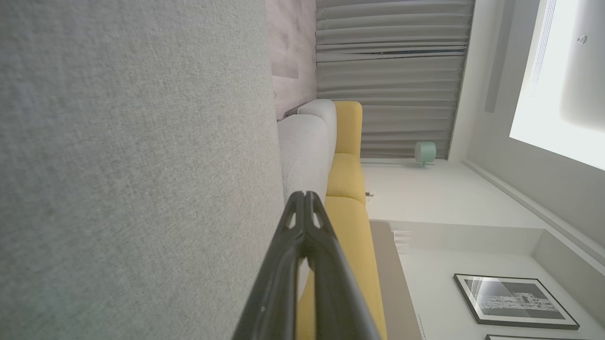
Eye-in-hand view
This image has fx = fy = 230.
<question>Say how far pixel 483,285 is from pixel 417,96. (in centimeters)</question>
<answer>267.5 centimeters</answer>
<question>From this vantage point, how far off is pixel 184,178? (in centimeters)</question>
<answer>15.2 centimeters</answer>
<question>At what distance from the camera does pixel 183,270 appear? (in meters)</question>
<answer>0.153 meters</answer>
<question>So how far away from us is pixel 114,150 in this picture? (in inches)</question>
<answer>4.2 inches</answer>
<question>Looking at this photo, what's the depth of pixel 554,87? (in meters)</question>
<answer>2.168 meters</answer>
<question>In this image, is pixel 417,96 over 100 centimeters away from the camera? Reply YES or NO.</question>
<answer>YES</answer>
